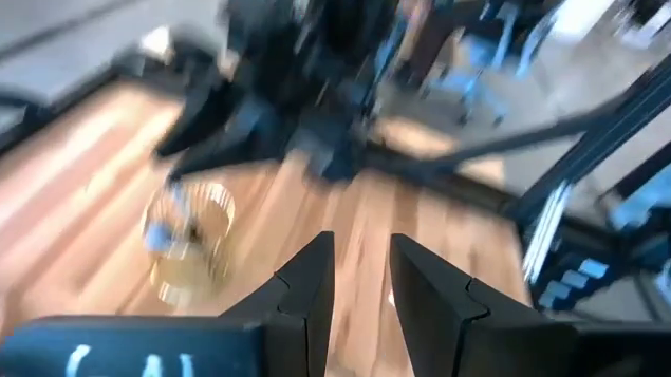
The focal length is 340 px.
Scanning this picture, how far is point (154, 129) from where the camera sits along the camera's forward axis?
513 millimetres

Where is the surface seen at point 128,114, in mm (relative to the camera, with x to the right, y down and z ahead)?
(-315, -113, 520)

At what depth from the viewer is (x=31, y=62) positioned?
168.0 centimetres

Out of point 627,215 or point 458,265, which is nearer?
point 458,265

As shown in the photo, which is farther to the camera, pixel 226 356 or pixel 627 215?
pixel 627 215

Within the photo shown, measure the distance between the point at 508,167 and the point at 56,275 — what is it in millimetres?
733

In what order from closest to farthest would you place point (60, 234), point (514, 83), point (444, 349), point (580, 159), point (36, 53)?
1. point (444, 349)
2. point (60, 234)
3. point (580, 159)
4. point (36, 53)
5. point (514, 83)

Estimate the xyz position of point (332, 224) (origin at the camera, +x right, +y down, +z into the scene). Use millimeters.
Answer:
(-5, 51, 490)

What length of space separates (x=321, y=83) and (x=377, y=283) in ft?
0.906

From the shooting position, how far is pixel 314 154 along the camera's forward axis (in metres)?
0.249

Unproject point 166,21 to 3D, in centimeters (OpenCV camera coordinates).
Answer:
(-112.7, -111.3, 227.5)

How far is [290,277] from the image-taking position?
7.2 centimetres

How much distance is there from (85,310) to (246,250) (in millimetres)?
170

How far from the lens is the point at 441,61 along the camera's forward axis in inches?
98.14

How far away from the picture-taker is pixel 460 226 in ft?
1.843

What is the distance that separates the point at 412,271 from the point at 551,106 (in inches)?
136.93

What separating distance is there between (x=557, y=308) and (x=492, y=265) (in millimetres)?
308

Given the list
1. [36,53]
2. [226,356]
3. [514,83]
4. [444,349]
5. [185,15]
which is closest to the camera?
[226,356]

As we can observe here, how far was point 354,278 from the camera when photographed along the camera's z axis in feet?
1.449

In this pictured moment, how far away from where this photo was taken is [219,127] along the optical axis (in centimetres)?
27.4

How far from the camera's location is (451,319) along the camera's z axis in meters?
0.064

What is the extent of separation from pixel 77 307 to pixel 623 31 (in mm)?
5834

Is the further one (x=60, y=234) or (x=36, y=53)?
(x=36, y=53)
